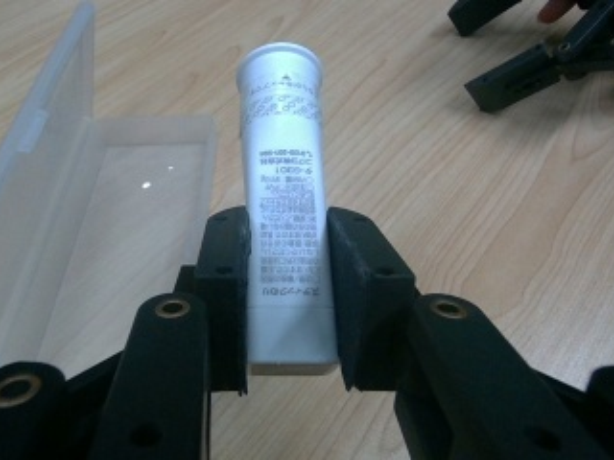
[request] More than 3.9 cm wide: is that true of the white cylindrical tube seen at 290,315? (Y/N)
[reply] N.
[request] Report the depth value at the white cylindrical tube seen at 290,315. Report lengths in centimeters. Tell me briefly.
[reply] The camera sees the white cylindrical tube seen at 290,315 at a depth of 9.2 cm.
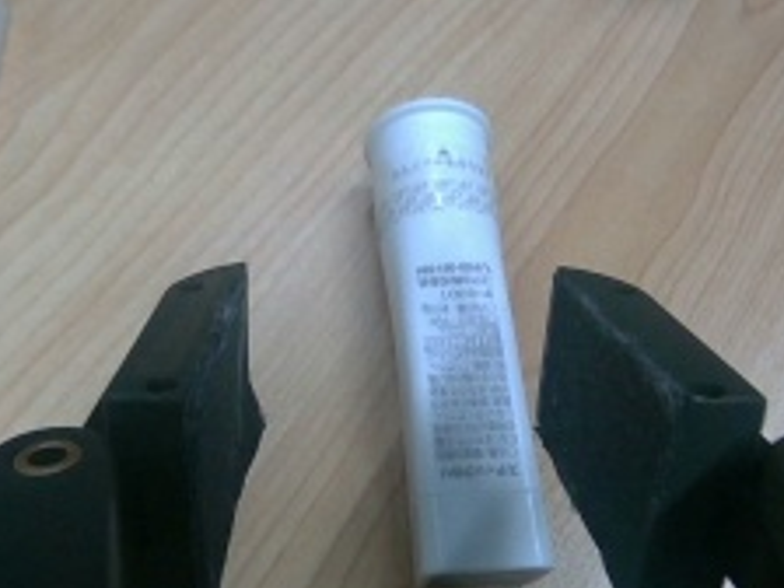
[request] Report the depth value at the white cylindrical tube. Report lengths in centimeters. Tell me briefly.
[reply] The camera sees the white cylindrical tube at a depth of 11.4 cm.
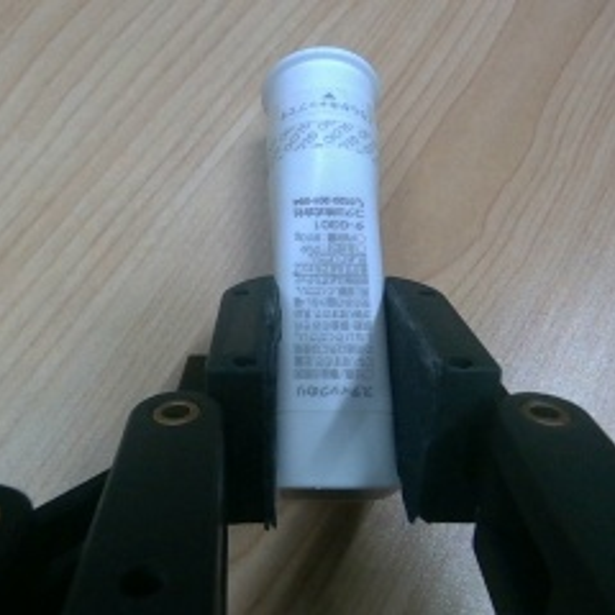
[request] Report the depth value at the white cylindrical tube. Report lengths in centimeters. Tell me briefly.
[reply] The camera sees the white cylindrical tube at a depth of 8.8 cm.
